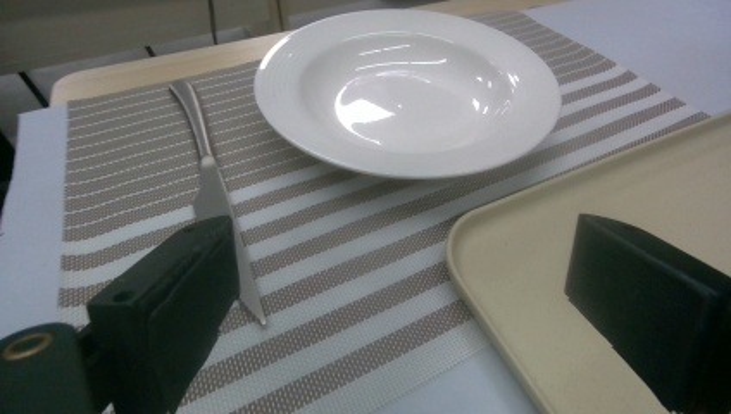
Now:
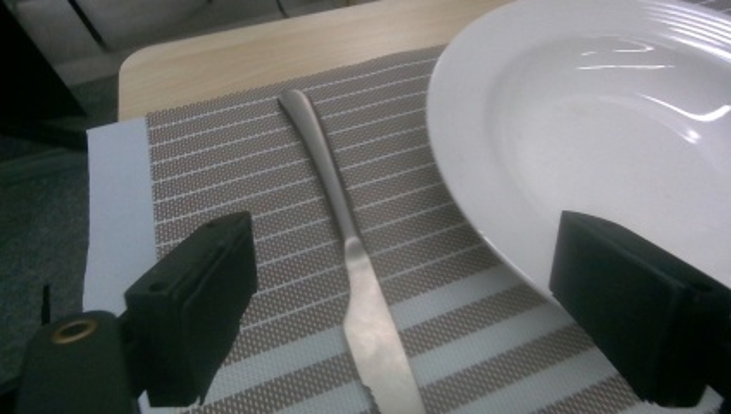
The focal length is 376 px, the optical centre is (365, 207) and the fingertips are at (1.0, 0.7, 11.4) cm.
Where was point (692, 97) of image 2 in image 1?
[427, 60]
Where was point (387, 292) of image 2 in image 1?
[228, 185]
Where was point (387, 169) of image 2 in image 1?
[240, 123]
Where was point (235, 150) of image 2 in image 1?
[134, 118]
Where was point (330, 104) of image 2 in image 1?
[206, 90]
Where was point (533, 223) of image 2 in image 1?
[333, 136]
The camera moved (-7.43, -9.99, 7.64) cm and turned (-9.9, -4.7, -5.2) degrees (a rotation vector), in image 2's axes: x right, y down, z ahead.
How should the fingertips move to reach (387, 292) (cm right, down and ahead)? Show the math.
Same point in image 1: (228, 185)
Lens distortion: small
Corrected for the turn = (228, 185) rotated by (9.9, 4.7, 5.2) degrees = (264, 109)
Disparity in y = 109 − 292 = -183 px
Pixels from centre = 109 − 207 = -98 px
Depth = (focal length × move down − pixels from centre × move ahead) ÷ disparity = (376 × (-9.99) − (-98) × 7.64) ÷ (-183) = (-3756.24 − (-748.72)) ÷ (-183) = -3007.52 ÷ (-183) = 16.4 cm
Right of the camera = (x − centre x) × depth ÷ focal length = (387 − 365) × 16.4 ÷ 376 = 1.0 cm
Down from the camera = (y − centre y) × depth ÷ focal length = (292 − 207) × 16.4 ÷ 376 = 3.7 cm
From the fingertips = (right, down, depth) − fingertips = (1.0, 3.7, 16.4) − (1.0, 0.7, 11.4) = (0.0, 3.0, 5.0) cm
Would closing now pinch that exact spot? no
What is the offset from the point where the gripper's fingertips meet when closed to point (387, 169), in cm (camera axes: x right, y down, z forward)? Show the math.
Same point in image 1: (240, 123)
Lens distortion: small
Corrected for the turn = (240, 123) rotated by (9.9, 4.7, 5.2) degrees = (279, 44)
Disparity in y = 44 − 169 = -125 px
Pixels from centre = 44 − 207 = -163 px
Depth = (focal length × move down − pixels from centre × move ahead) ÷ disparity = (376 × (-9.99) − (-163) × 7.64) ÷ (-125) = (-3756.24 − (-1245.32)) ÷ (-125) = -2510.92 ÷ (-125) = 20.1 cm
Right of the camera = (x − centre x) × depth ÷ focal length = (387 − 365) × 20.1 ÷ 376 = 1.2 cm
Down from the camera = (y − centre y) × depth ÷ focal length = (169 − 207) × 20.1 ÷ 376 = -2.0 cm
From the fingertips = (right, down, depth) − fingertips = (1.2, -2.0, 20.1) − (1.0, 0.7, 11.4) = (0.2, -2.7, 8.7) cm
Would closing now pinch that exact spot? no
